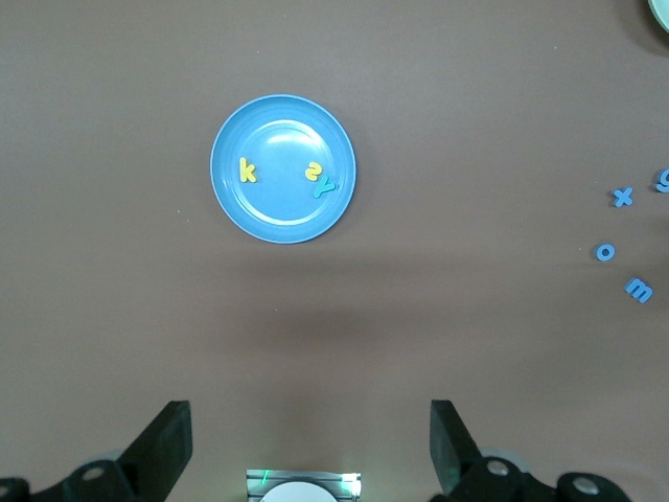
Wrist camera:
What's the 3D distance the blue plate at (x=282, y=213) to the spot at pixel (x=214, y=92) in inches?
Approximately 7.4 inches.

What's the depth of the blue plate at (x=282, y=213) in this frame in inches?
22.8 inches from the camera.

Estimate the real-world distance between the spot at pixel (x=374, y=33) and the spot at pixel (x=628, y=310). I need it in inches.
Looks like 21.4 inches.

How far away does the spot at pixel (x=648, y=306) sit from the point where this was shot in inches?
Depth: 23.7 inches.

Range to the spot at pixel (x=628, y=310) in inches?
Roughly 23.8 inches from the viewpoint.

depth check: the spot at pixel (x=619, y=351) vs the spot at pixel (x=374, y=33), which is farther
I think the spot at pixel (x=619, y=351).

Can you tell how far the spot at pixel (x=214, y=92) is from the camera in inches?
The spot at pixel (x=214, y=92) sits about 21.6 inches away.

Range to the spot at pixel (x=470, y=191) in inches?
The depth is 22.5 inches.

